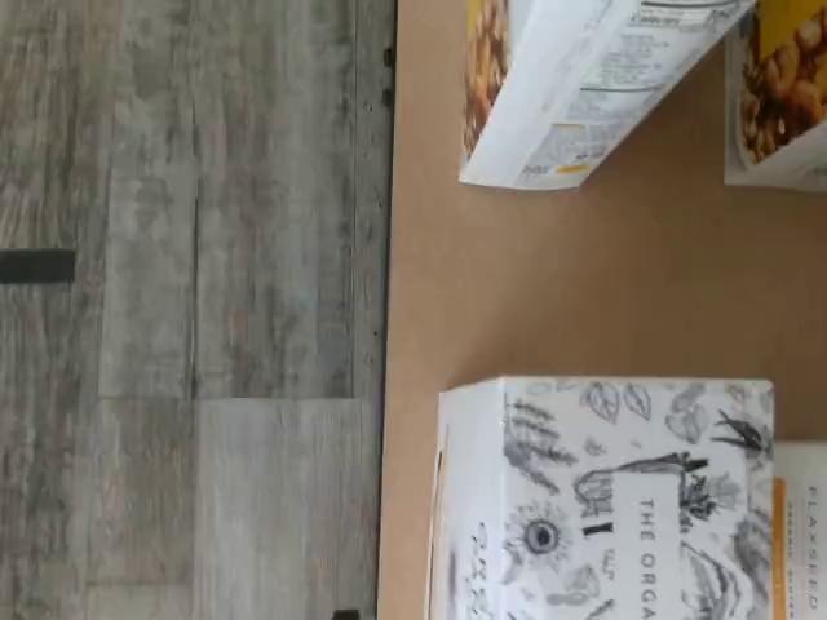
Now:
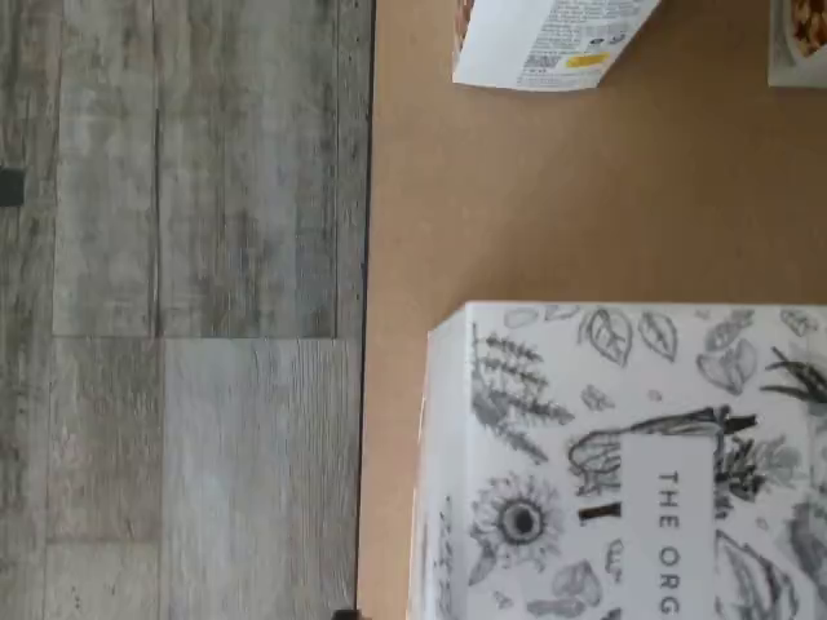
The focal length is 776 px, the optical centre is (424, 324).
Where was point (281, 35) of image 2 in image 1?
[305, 134]
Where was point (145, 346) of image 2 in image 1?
[181, 407]
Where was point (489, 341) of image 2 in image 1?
[516, 406]
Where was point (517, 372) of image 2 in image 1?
[537, 428]
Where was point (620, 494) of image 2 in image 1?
[612, 516]
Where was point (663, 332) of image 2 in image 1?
[641, 399]
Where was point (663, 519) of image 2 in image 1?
[643, 534]
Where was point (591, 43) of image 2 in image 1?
[577, 157]
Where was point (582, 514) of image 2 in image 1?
[585, 531]
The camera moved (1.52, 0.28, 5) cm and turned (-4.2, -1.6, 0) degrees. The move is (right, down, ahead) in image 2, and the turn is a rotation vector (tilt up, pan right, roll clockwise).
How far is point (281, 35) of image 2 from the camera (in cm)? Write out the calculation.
Match in image 1: (305, 134)
Lens distortion: small
Without the rotation = (305, 134) rotated by (4.2, 1.6, 0) degrees = (325, 73)
Parallax in x = 325 - 281 = 44 px
Pixels from centre = 325 - 424 = -99 px
Depth = (focal length × move right - pixels from centre × move ahead) / parallax = (776 × 1.52 - (-99) × 5) / 44 = (1179.52 - (-495)) / 44 = 1674.52 / 44 = 38.1 cm
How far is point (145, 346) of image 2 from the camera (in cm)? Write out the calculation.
Match in image 1: (181, 407)
Lens distortion: small
Without the rotation = (181, 407) rotated by (4.2, 1.6, 0) degrees = (206, 349)
Parallax in x = 206 - 145 = 61 px
Pixels from centre = 206 - 424 = -218 px
Depth = (focal length × move right - pixels from centre × move ahead) / parallax = (776 × 1.52 - (-218) × 5) / 61 = (1179.52 - (-1090)) / 61 = 2269.52 / 61 = 37.2 cm
